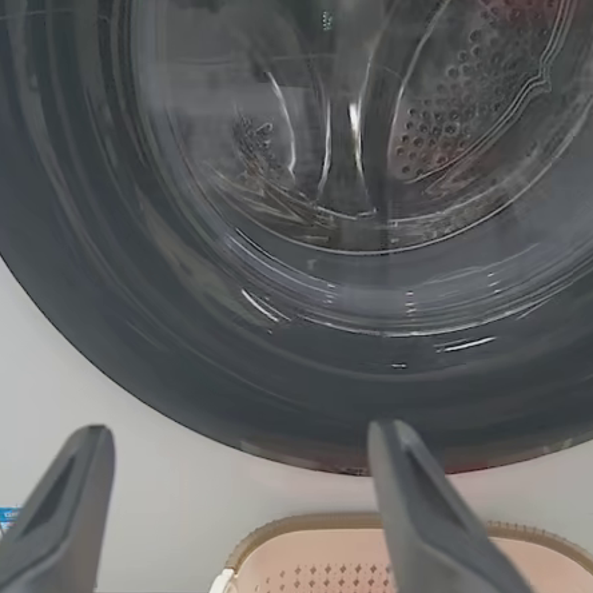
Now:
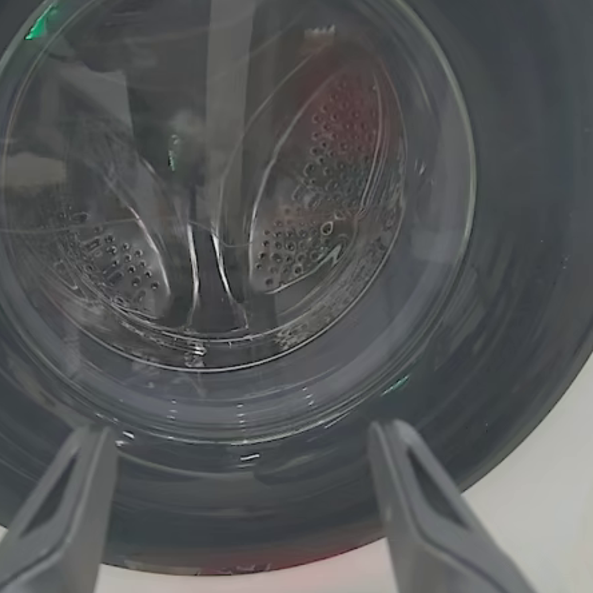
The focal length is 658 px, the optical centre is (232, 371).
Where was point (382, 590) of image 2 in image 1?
[511, 509]
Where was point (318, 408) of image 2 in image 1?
[480, 301]
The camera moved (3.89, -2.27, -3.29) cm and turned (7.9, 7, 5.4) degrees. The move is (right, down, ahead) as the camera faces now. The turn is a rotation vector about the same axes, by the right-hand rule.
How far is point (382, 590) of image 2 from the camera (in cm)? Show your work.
Same point in image 1: (511, 509)
Lens distortion: small
Corrected for the turn = (511, 509) rotated by (-7.9, -7, -5.4) degrees = (444, 575)
Parallax in x = 444 - 382 = 62 px
Pixels from centre = 444 - 232 = 212 px
Depth = (focal length * move right - pixels from centre * move ahead) / parallax = (658 * 3.89 - 212 * (-3.29)) / 62 = (2559.62 - (-697.48)) / 62 = 3257.1 / 62 = 52.5 cm
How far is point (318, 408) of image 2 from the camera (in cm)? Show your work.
Same point in image 1: (480, 301)
Lens distortion: small
Corrected for the turn = (480, 301) rotated by (-7.9, -7, -5.4) degrees = (387, 375)
Parallax in x = 387 - 318 = 69 px
Pixels from centre = 387 - 232 = 155 px
Depth = (focal length * move right - pixels from centre * move ahead) / parallax = (658 * 3.89 - 155 * (-3.29)) / 69 = (2559.62 - (-509.95)) / 69 = 3069.57 / 69 = 44.5 cm
